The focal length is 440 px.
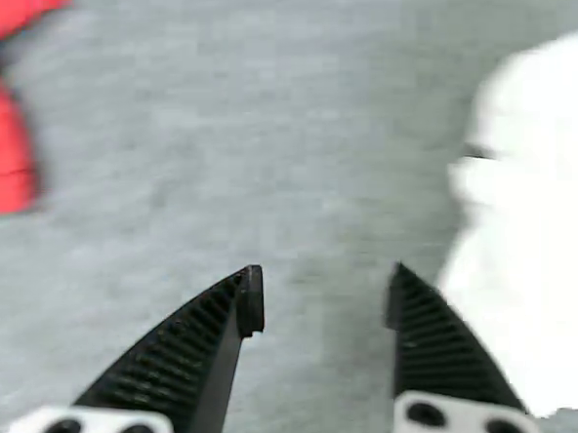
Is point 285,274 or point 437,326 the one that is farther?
point 285,274

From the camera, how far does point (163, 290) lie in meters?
0.236

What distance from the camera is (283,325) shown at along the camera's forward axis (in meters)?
0.247

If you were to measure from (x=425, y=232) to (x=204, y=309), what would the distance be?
0.526 feet

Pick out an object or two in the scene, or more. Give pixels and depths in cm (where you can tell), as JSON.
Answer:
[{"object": "red shirt", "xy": [8, 124], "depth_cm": 20.9}, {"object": "white shirt", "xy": [535, 252]}]

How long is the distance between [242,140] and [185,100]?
0.111ft

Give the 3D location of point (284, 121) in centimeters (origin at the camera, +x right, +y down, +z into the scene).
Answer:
(-0.2, -4.8, 22.1)

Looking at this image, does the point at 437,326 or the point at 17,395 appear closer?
the point at 437,326

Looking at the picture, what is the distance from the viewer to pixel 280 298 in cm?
24.3

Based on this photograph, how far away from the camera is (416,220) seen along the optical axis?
0.781ft

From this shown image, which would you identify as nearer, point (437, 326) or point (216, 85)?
point (437, 326)

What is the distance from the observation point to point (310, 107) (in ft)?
0.721

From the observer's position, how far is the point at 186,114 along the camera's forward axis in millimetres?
217

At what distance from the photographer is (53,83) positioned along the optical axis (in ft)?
0.699

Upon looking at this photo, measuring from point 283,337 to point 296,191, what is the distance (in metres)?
0.083

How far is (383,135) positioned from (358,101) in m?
0.021

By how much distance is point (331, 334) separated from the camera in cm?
25.0

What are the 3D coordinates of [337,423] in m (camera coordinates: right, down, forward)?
(0.028, 0.120, 0.262)
